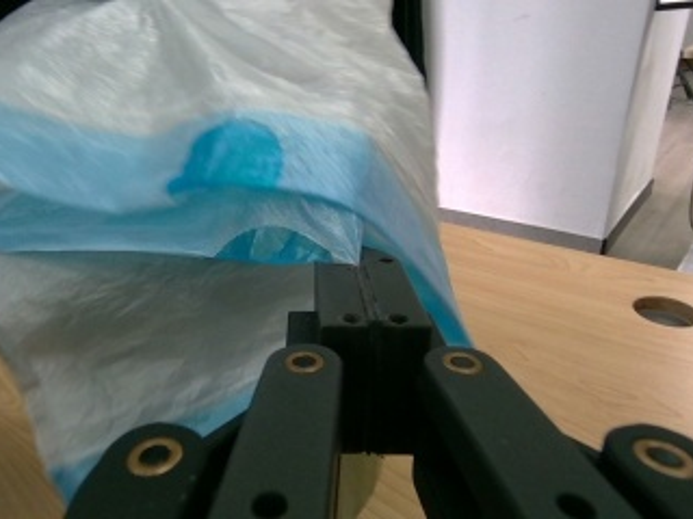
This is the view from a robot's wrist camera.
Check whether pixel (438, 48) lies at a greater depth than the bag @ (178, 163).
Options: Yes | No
Yes
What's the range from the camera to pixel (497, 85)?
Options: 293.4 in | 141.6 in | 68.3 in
68.3 in
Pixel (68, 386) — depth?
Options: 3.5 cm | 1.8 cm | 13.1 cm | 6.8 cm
13.1 cm
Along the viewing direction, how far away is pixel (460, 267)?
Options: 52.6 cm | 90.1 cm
52.6 cm
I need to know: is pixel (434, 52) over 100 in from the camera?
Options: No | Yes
No
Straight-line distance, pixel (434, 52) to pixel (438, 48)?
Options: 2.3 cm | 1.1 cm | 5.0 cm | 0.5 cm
2.3 cm
